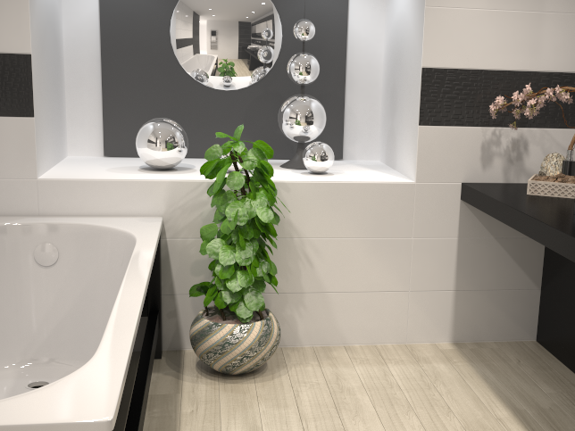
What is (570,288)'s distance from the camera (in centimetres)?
373

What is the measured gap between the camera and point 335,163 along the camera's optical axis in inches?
178

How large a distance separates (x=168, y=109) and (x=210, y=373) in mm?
1608

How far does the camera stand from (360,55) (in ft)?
15.0

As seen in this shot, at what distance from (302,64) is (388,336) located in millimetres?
1483

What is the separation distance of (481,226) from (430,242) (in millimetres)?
276

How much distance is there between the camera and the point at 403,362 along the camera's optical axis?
3799mm

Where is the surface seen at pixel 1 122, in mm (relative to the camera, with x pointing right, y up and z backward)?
(-1275, 414, -3638)

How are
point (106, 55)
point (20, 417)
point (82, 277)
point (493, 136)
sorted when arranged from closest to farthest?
point (20, 417) → point (82, 277) → point (493, 136) → point (106, 55)

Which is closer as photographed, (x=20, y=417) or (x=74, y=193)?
(x=20, y=417)

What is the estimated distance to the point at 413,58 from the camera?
3.92 meters

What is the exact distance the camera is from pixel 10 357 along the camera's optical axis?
3.58m

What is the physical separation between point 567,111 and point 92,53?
8.37 ft

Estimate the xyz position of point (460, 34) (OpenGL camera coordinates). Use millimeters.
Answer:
(829, 869, -3770)

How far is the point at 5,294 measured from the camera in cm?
357

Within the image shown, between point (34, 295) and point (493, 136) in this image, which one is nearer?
point (34, 295)

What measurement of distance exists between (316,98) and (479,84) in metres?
1.08

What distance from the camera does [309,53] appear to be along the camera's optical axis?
4.53 metres

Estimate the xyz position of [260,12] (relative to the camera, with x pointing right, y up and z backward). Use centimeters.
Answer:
(-15, 113, -443)

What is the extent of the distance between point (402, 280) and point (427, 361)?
43cm

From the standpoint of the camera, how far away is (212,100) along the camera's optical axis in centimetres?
452

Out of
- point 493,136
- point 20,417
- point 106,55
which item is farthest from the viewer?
point 106,55

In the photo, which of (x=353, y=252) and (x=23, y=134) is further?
(x=353, y=252)
